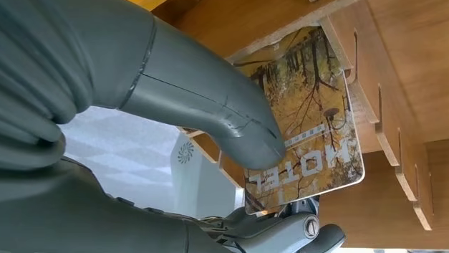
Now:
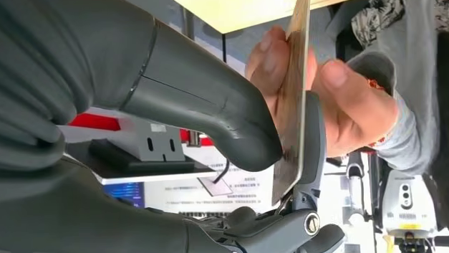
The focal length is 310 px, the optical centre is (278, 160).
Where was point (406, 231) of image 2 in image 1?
out of view
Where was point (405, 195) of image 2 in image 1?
out of view
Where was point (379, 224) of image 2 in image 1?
out of view
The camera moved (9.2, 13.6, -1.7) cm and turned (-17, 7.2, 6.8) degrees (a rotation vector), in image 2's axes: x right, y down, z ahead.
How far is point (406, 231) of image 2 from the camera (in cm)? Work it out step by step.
In image 1: out of view, so can't triangulate
Estimated depth ≈ 171.9 cm
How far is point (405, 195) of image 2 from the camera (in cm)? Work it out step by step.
In image 1: out of view, so can't triangulate
Estimated depth ≈ 172.9 cm
